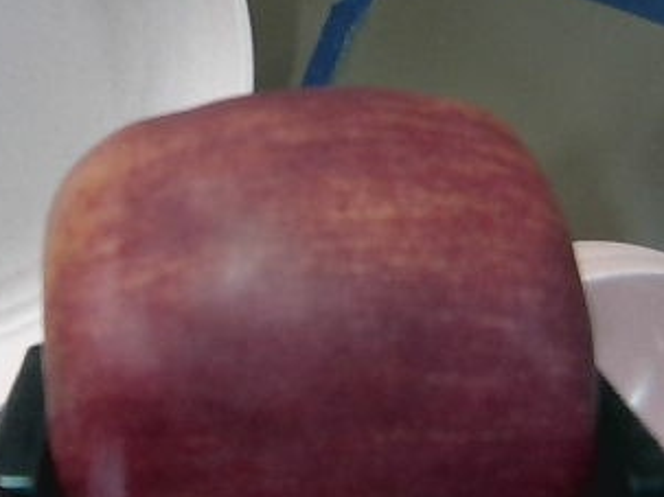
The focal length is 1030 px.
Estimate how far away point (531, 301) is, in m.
0.119
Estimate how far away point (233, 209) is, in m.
0.119
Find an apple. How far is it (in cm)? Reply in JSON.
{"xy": [323, 377], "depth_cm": 11.2}
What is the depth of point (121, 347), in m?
0.116
